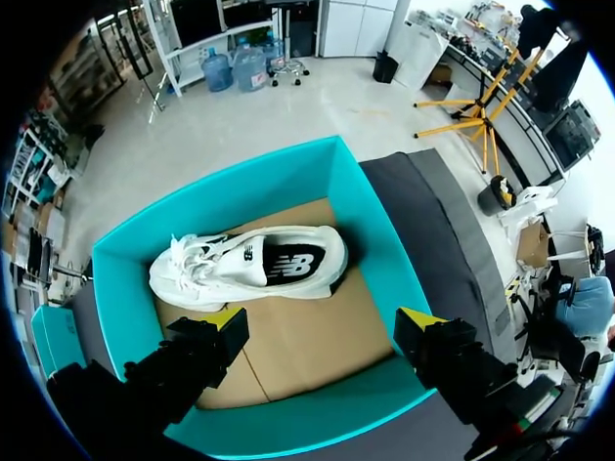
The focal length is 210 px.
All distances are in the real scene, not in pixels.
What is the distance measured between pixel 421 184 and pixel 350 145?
1.110 meters

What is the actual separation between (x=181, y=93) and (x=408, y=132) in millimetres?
2373

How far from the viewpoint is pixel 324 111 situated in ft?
4.774

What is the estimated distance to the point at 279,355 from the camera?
10.11 inches

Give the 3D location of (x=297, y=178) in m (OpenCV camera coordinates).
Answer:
(-0.013, -0.067, 0.256)

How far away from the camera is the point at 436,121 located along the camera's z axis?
1.499 m

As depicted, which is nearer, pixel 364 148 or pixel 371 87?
pixel 364 148

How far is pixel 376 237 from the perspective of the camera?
21.1cm

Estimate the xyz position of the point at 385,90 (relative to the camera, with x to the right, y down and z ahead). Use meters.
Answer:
(0.758, -1.434, 1.616)

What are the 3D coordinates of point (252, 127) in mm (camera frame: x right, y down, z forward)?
(-426, -782, 1386)

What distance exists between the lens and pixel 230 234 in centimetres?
31.1

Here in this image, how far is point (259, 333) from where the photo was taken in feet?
0.875

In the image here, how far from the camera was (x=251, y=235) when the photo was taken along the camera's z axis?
0.214 metres

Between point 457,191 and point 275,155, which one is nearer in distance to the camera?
point 275,155

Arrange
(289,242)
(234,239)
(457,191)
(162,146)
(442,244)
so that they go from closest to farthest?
(234,239) → (289,242) → (442,244) → (457,191) → (162,146)

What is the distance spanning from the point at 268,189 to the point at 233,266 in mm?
108

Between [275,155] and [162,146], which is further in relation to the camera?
[162,146]

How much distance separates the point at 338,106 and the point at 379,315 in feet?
5.524

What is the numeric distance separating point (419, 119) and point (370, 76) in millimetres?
774

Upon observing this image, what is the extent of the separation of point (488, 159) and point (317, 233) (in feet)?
7.427

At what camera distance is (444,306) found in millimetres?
284

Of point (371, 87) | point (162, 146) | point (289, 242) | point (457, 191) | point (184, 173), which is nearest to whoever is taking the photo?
point (289, 242)

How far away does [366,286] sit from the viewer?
0.291m
